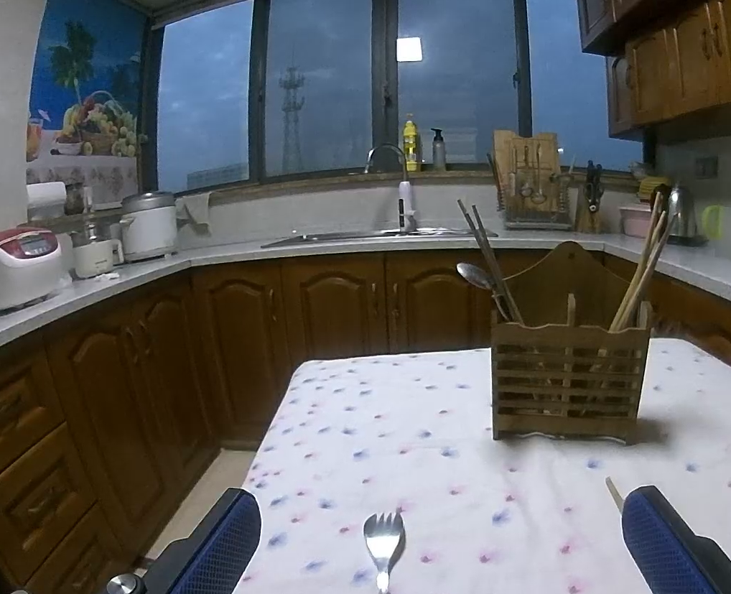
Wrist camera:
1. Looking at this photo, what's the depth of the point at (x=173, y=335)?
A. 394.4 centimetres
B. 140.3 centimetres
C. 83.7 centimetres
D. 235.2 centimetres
B
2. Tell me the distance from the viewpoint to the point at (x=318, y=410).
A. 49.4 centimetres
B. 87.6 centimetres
A
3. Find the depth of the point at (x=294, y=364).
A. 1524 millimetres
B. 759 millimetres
A
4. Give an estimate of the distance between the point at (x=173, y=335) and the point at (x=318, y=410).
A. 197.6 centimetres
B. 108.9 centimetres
B
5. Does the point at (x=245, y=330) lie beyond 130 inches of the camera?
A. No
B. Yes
A
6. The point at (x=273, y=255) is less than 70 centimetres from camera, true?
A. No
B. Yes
A
